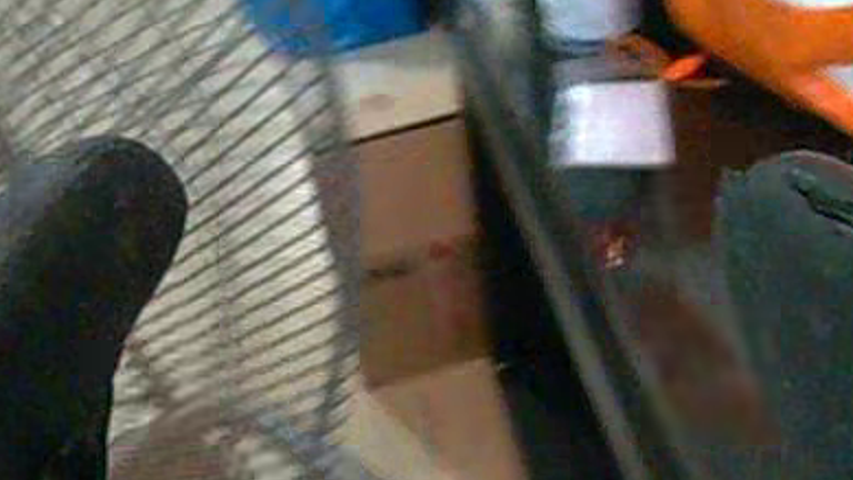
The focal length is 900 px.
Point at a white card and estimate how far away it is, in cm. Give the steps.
Position in the image: (610, 123)
Opposite edges: (555, 123), (669, 123)
Span in the image = 669 - 555 = 114 px
Real span ≈ 6.3 cm
Depth = focal length * real span / span in the image = 900 * 6.3 / 114 = 49.7 cm
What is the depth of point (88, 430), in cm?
7.7
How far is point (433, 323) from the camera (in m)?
1.010
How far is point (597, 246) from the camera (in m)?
0.440
